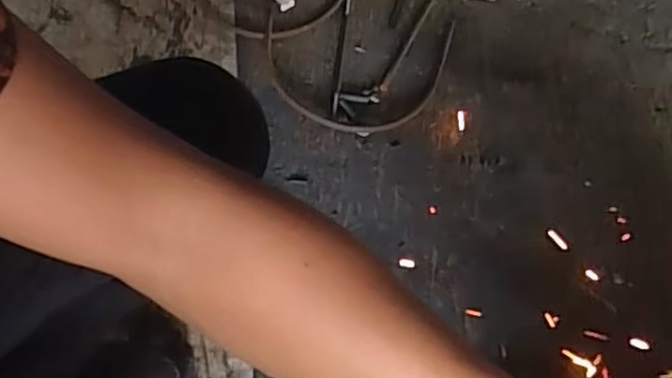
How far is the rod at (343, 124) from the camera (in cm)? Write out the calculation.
Endpoints: (263, 43), (454, 40)
True span ~ 29.8 cm
Span in the image = sqrt((454 - 263)**2 + (43 - 40)**2) = 191 px
Focal length ~ 640 px
Depth = focal length * true span / span in the image = 640 * 29.8 / 191 = 99.9 cm
